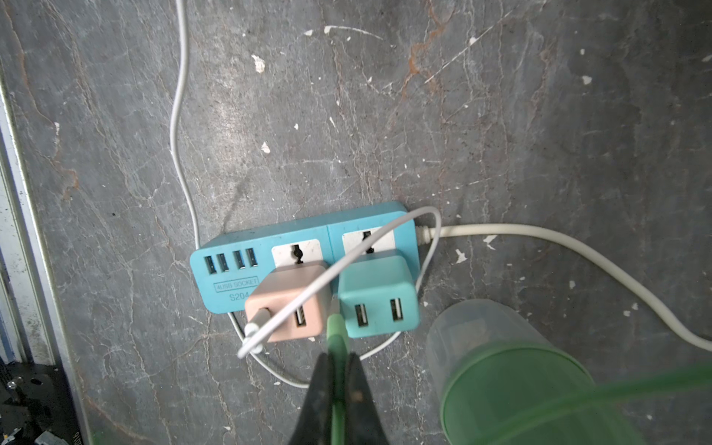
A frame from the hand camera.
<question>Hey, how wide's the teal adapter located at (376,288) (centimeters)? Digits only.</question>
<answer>3.7</answer>
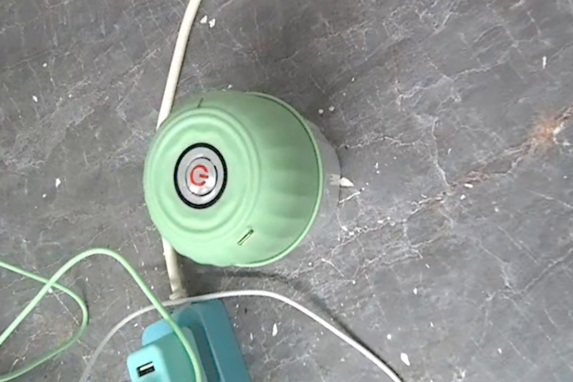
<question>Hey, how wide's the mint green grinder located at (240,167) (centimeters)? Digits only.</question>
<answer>8.7</answer>
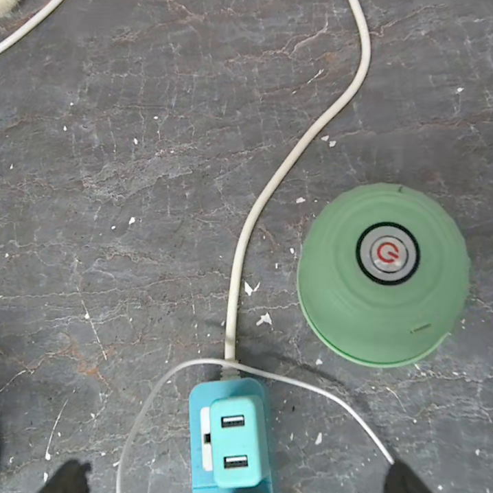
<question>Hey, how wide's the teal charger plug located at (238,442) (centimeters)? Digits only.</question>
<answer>2.8</answer>
